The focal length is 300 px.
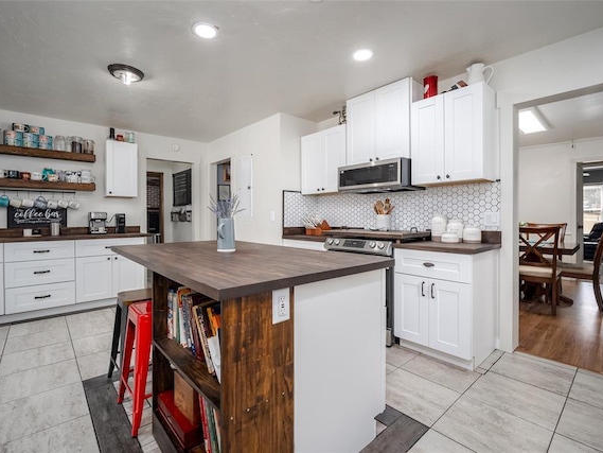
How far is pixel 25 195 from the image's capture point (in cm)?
381

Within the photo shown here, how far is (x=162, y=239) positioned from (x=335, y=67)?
18.8ft

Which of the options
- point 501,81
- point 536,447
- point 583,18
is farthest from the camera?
point 501,81

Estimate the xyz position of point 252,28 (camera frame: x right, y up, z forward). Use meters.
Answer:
(-0.34, 1.39, 2.11)

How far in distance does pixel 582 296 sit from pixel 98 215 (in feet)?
22.3

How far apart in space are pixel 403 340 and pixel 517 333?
98cm

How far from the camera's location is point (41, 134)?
12.6 ft

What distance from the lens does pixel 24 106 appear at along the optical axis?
139 inches

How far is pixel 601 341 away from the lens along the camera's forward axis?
2710mm

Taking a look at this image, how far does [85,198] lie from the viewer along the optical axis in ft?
13.7

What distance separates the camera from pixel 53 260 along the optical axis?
3.56 m

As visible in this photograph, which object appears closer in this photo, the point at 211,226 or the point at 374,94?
the point at 374,94

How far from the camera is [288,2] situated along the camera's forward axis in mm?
1856

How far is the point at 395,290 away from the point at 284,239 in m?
1.60

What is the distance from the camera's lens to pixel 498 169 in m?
2.56

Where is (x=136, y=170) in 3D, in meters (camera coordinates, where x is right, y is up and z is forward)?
(-2.37, 0.81, 4.34)

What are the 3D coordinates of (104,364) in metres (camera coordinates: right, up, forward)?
(-1.55, -1.09, 2.39)

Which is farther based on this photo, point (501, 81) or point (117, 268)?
point (117, 268)

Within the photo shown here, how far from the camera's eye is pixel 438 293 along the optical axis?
7.78ft

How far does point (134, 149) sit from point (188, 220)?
2.17 m

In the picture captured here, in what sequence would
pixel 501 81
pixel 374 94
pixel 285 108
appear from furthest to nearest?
pixel 285 108 > pixel 374 94 > pixel 501 81

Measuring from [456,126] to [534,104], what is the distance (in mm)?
620
